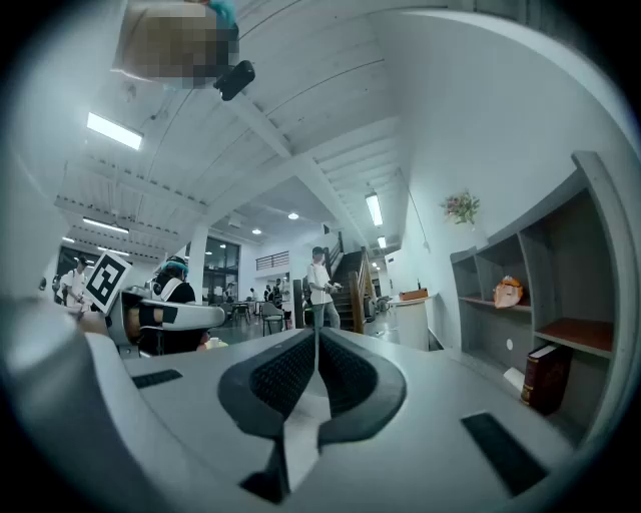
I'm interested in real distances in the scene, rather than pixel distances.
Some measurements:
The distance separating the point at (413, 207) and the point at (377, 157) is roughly 0.92m.
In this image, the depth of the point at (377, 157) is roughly 1.87m.
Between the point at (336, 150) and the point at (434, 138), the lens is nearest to the point at (434, 138).
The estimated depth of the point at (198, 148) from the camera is 1.36m.
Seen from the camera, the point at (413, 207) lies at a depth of 2.01m.
